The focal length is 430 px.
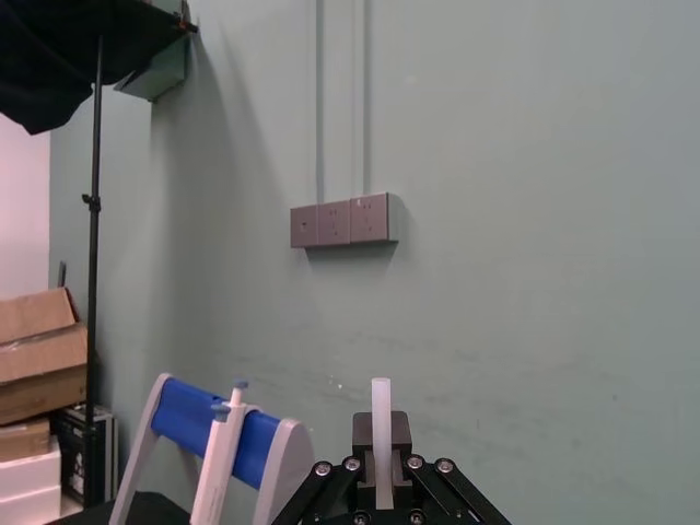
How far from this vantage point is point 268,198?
1.05 meters

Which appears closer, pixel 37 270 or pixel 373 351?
pixel 373 351

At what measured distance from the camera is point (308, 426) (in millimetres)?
935

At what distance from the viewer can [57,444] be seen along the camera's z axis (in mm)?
1554

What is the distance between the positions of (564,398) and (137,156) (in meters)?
1.55

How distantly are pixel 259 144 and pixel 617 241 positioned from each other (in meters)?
0.82

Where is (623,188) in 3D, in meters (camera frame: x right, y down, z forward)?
(0.359, -0.108, 0.569)

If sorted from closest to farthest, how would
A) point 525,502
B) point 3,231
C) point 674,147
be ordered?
point 674,147 < point 525,502 < point 3,231

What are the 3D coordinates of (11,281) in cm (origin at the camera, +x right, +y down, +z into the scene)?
(-174.6, 6.2, 217.2)

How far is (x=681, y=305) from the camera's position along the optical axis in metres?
0.53

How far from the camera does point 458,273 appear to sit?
0.72 m

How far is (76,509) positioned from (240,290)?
106.2cm

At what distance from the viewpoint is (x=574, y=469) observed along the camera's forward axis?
1.954ft

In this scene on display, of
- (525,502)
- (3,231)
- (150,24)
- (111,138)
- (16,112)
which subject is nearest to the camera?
(525,502)

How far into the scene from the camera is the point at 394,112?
812mm

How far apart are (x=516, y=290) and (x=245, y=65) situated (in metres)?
0.91

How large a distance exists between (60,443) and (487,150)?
1785mm

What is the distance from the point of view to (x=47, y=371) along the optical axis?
1.53 metres

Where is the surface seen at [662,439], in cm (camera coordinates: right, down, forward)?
(38.5, 21.2, 53.4)

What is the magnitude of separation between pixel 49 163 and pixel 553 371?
263.1 centimetres

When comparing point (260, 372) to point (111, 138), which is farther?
point (111, 138)

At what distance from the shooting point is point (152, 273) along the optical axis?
143.7 cm

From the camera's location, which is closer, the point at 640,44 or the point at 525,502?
the point at 640,44
